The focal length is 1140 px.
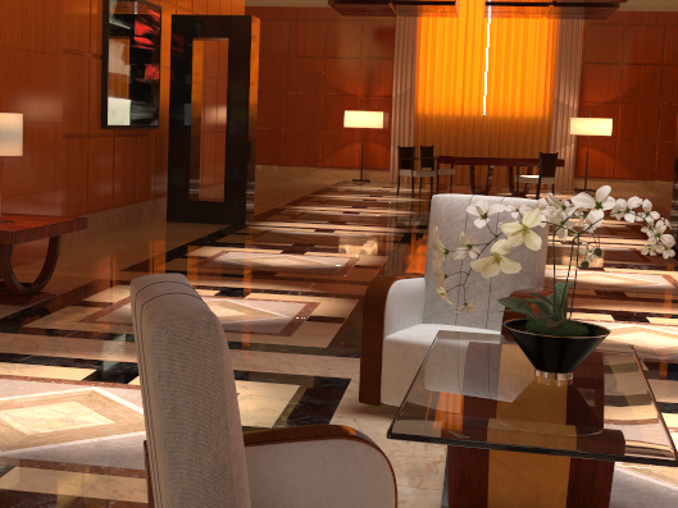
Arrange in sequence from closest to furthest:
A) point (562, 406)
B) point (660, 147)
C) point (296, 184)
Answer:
point (562, 406) → point (296, 184) → point (660, 147)

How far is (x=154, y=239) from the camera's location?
11679 mm

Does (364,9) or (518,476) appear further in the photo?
(364,9)

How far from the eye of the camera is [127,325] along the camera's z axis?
689 cm

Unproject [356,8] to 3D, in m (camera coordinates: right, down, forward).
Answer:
(0.31, -4.35, 20.09)

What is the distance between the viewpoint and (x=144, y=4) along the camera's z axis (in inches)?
501

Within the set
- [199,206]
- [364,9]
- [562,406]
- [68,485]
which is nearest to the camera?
[562,406]

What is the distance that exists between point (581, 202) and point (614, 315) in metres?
4.51

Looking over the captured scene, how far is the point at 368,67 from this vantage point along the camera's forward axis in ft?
81.1

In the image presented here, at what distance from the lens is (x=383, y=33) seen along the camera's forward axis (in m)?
24.6

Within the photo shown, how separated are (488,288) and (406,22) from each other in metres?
19.8

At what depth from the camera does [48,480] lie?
3933mm

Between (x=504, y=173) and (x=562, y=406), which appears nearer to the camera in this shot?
(x=562, y=406)

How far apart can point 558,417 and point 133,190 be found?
10202 millimetres

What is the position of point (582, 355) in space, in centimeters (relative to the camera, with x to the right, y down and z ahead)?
(76, 32, 364)

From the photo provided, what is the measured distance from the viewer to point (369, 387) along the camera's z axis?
5054 millimetres

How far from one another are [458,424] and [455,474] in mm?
443

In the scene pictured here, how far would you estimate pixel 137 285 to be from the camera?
7.38ft

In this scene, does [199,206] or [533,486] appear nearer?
[533,486]

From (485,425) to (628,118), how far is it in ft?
72.5

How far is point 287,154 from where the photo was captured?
82.5ft

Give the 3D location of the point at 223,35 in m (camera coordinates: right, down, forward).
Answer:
(-1.37, -2.60, 13.38)

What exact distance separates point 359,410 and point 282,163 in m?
20.3
